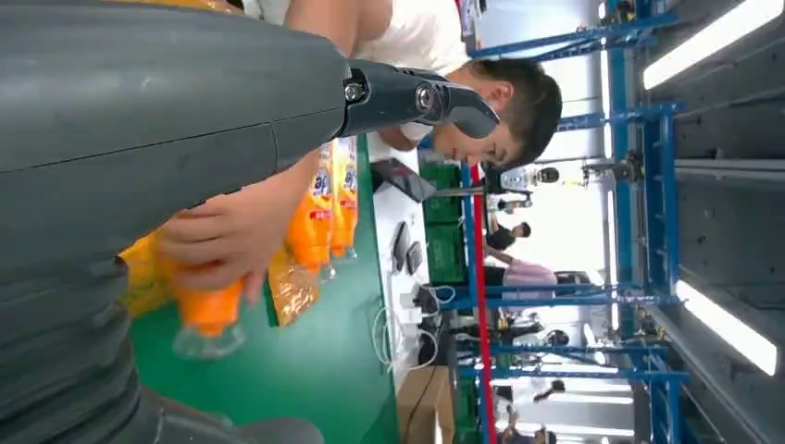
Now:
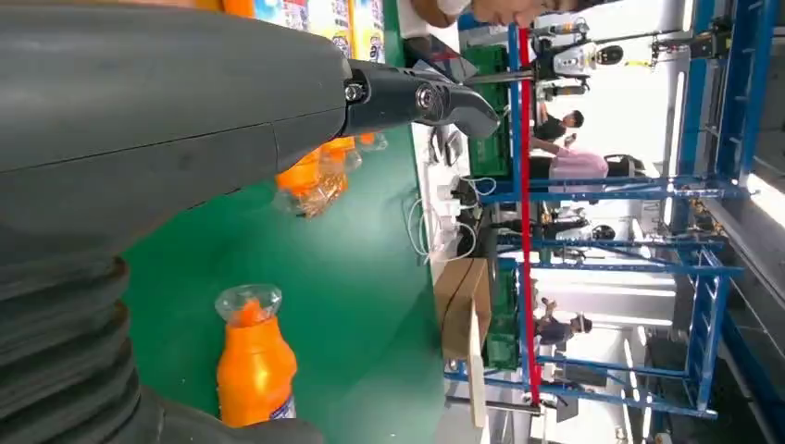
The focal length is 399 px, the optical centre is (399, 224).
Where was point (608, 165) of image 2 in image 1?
[557, 278]
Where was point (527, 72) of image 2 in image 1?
[478, 188]
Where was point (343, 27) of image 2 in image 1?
[326, 159]
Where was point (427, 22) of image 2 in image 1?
[391, 147]
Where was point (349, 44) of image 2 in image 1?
[328, 172]
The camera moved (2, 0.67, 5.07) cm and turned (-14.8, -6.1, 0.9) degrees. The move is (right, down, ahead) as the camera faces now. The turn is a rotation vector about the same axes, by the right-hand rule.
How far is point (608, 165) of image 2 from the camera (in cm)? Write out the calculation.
Same point in image 1: (557, 278)
Lens distortion: small
With the camera's turn undone = (557, 278) rotated by (14.8, 6.1, -0.9) degrees = (609, 171)
Parallax in y = 171 - 165 = 6 px, too small to triangulate
Estimated depth ≈ 261.4 cm
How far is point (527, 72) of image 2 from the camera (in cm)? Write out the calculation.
Same point in image 1: (478, 188)
Lens distortion: small
With the camera's turn undone = (478, 188) rotated by (14.8, 6.1, -0.9) degrees = (528, 75)
Parallax in y = 75 - 72 = 3 px, too small to triangulate
Estimated depth ≈ 212.8 cm
